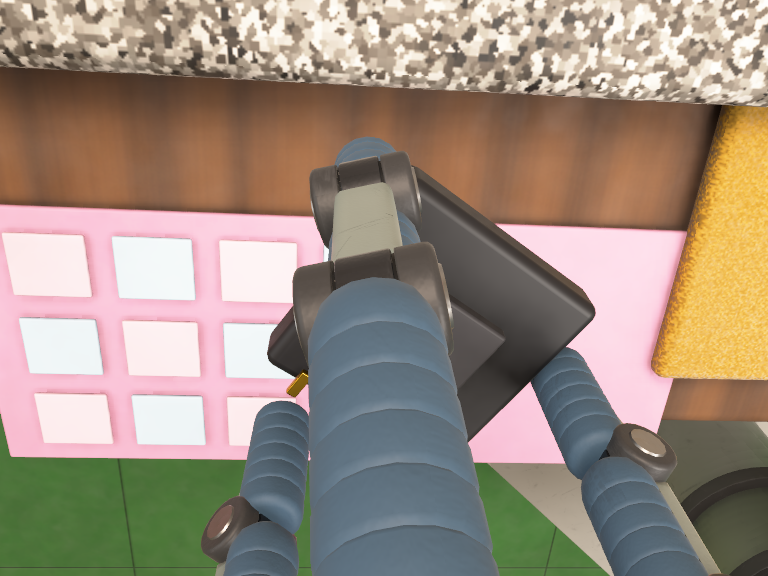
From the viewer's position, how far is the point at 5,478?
1.369 m

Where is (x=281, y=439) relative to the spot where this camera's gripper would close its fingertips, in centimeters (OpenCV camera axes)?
(-3.2, 2.3, 0.4)

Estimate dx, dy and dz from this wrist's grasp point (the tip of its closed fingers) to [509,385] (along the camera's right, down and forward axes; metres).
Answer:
(0.028, 0.010, 0.010)

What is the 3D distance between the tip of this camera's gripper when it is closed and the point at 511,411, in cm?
31.4

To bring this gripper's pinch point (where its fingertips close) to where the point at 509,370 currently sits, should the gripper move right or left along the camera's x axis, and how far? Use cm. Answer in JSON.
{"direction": "right", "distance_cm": 2.7}

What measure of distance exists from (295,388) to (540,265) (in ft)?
0.227

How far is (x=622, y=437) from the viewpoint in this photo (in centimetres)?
15.6

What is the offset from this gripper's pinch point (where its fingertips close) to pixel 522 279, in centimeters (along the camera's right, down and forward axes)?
(2.8, -1.8, -0.5)

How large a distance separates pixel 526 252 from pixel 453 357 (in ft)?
0.104

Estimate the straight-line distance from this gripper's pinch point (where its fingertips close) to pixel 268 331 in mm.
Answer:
266

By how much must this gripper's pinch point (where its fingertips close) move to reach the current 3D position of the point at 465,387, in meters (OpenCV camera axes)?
(0.016, 0.010, 0.010)

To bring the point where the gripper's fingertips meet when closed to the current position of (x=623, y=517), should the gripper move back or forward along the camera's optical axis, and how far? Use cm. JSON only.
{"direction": "back", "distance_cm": 3.7}

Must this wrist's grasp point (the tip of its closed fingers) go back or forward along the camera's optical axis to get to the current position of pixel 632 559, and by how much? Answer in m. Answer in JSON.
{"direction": "back", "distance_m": 0.044}

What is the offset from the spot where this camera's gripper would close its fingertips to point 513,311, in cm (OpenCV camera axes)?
(2.7, -1.0, 0.0)

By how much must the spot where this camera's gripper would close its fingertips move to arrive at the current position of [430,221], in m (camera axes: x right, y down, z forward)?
(0.005, -0.031, -0.013)

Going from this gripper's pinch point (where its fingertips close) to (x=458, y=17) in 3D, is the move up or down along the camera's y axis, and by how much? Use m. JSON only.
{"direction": "up", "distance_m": 0.138}

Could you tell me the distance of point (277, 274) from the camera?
1.351 feet

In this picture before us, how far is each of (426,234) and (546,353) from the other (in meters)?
0.047

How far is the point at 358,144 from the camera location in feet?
0.507

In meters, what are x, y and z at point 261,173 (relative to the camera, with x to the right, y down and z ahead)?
(-0.069, -0.064, 0.392)
